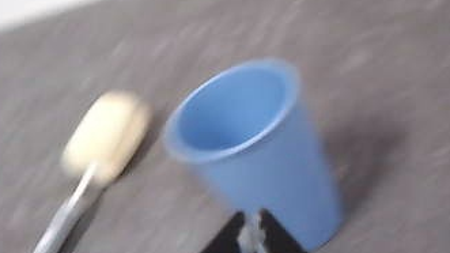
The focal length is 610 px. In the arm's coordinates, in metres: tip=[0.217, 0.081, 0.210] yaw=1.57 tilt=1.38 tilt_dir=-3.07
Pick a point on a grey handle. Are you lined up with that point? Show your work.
Grey handle: at (65, 219)
Going straight down, the gripper lands: below the image
Gap right in the image ≈ -0.235 m
Gap up in the image ≈ 0.275 m
Image right, in the arm's axes = (cos(yaw), sin(yaw)) = (cos(1.57), sin(1.57)) = (0.001, 1.000)
Image up, in the arm's axes = (-sin(yaw), cos(yaw)) = (-1.000, 0.001)
Move = gap right * image right + gap up * image up = -0.235 * (0.001, 1.000) + 0.275 * (-1.000, 0.001) = (-0.275, -0.235) m
New position = tip + move = (0.217, 0.081) + (-0.275, -0.235) = (-0.058, -0.154) m
Distance to move = sqrt((-0.275)^2 + (-0.235)^2) = 0.362 m
Lined up (within 0.02 m)? 0.362 >= 0.02, so no
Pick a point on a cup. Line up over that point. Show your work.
Cup: at (258, 165)
Going straight down, the gripper lands: below the image
Gap right in the image ≈ -0.036 m
Gap up in the image ≈ 0.161 m
Image right, in the arm's axes = (cos(yaw), sin(yaw)) = (cos(1.57), sin(1.57)) = (0.001, 1.000)
Image up, in the arm's axes = (-sin(yaw), cos(yaw)) = (-1.000, 0.001)
Move = gap right * image right + gap up * image up = -0.036 * (0.001, 1.000) + 0.161 * (-1.000, 0.001) = (-0.161, -0.036) m
New position = tip + move = (0.217, 0.081) + (-0.161, -0.036) = (0.056, 0.045) m
Distance to move = sqrt((-0.161)^2 + (-0.036)^2) = 0.165 m
Lined up already (within 0.02 m)? 0.165 >= 0.02, so no
